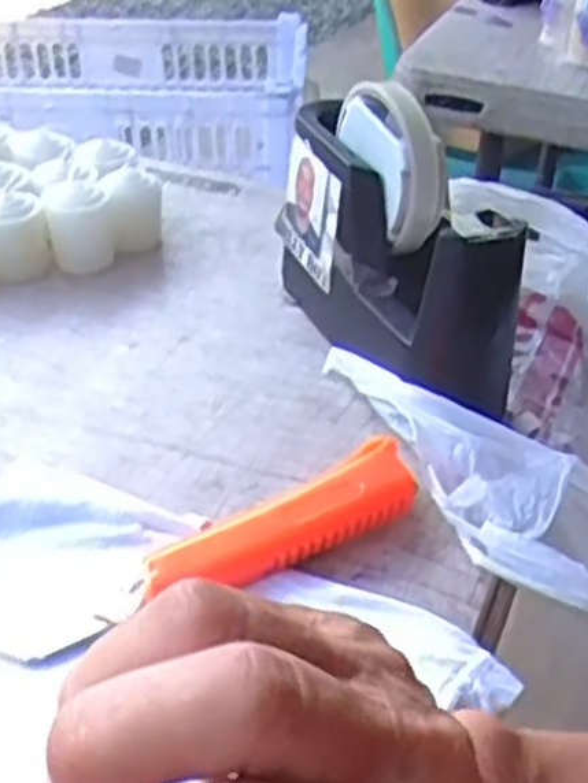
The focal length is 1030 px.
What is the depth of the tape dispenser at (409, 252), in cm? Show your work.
Opposite edges: (400, 86), (402, 378)
True size: about 15.0 cm
Size in pixels = sqrt((402 - 400)^2 + (378 - 86)^2) = 292 px
Distance from the camera = focal length * true size / size in pixels = 1030 * 15.0 / 292 = 52.9 cm
